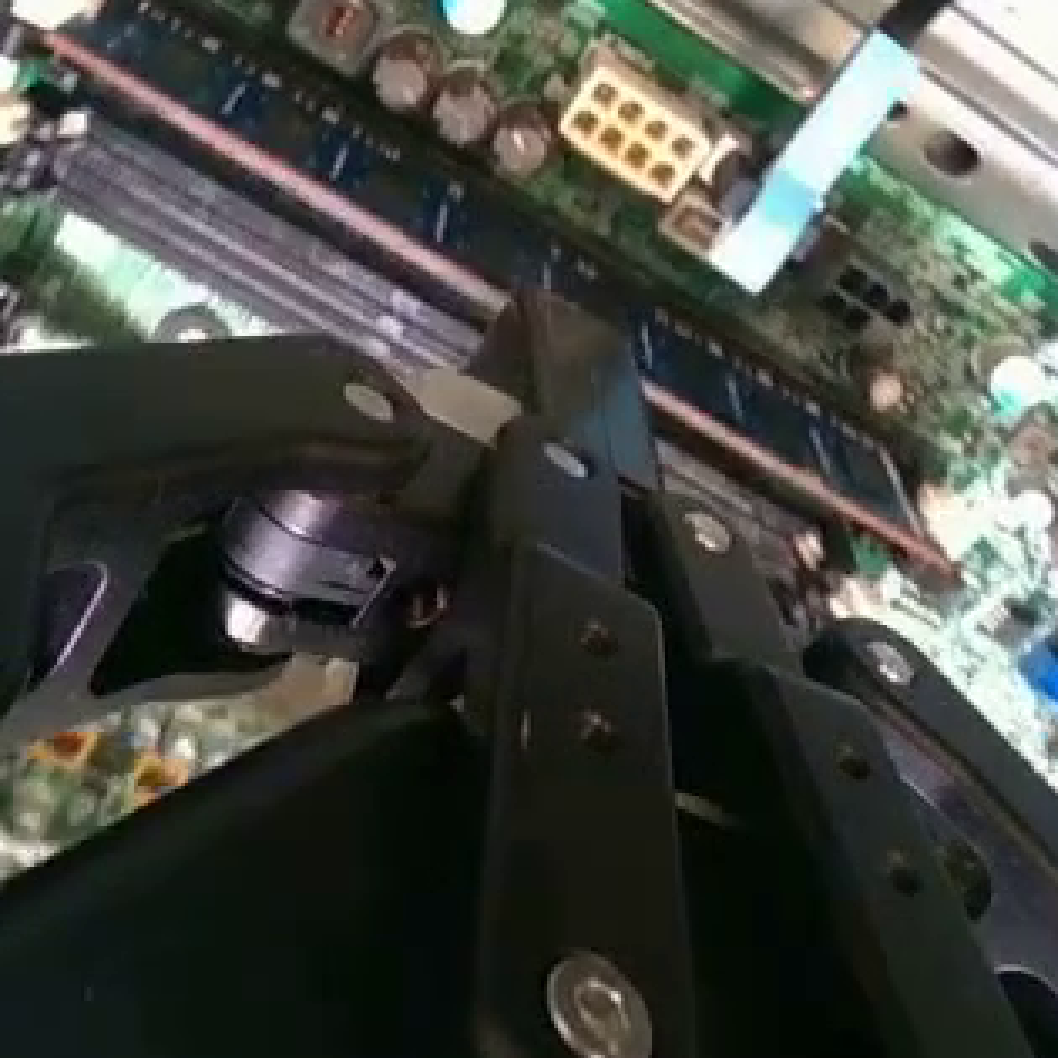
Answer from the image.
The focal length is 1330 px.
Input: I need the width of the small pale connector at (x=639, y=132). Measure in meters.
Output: 0.013 meters
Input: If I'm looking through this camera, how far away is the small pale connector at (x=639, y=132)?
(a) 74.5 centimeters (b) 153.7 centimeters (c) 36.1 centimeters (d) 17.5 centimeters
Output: d
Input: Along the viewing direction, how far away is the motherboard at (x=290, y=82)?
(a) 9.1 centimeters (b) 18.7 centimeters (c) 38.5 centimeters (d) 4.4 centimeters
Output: b
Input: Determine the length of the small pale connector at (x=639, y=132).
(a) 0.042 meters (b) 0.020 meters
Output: b
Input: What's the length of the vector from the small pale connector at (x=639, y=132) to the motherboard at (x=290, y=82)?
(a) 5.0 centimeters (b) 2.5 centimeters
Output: a
